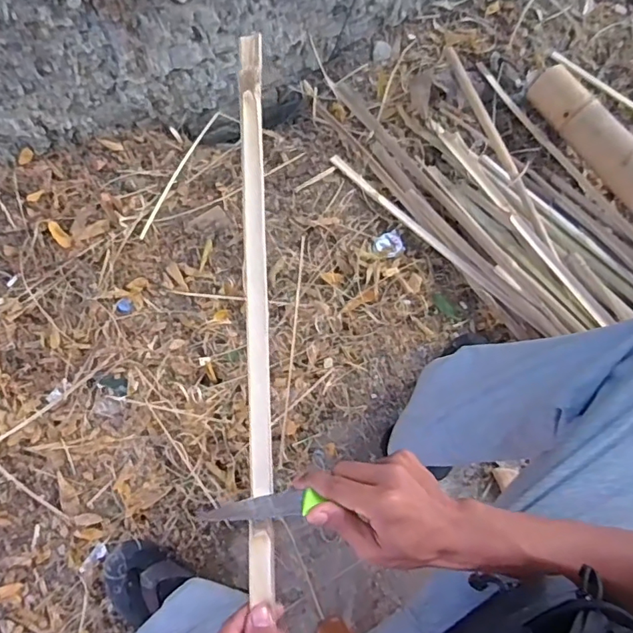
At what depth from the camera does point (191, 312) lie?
889mm

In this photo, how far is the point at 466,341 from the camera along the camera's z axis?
89.4 cm

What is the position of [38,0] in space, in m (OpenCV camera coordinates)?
(-0.393, -0.447, 0.710)

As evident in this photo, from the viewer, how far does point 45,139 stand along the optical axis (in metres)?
0.893

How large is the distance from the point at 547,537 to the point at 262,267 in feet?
1.050

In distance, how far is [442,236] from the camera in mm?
925

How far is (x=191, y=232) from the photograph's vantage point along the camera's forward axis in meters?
0.914

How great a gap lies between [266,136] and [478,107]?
0.414 m

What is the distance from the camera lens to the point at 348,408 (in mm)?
857

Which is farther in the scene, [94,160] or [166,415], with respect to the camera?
[94,160]

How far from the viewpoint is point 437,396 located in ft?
2.427

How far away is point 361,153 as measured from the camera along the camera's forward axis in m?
0.971

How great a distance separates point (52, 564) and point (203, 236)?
57.9 cm

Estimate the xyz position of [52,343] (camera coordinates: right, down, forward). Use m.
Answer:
(-0.437, 0.045, 0.832)

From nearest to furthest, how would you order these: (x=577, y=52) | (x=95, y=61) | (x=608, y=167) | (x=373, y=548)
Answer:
(x=373, y=548)
(x=95, y=61)
(x=608, y=167)
(x=577, y=52)

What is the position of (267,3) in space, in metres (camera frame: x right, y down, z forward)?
(-0.085, -0.543, 0.873)

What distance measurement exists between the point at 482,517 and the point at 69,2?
858mm

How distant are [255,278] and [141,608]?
1.914 feet

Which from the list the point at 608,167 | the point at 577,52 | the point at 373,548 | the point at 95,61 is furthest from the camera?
the point at 577,52

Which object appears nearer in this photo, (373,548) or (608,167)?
(373,548)

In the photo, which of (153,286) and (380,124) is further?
(380,124)

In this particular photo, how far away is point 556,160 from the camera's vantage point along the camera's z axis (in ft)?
3.185

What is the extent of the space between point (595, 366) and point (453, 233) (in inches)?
16.69
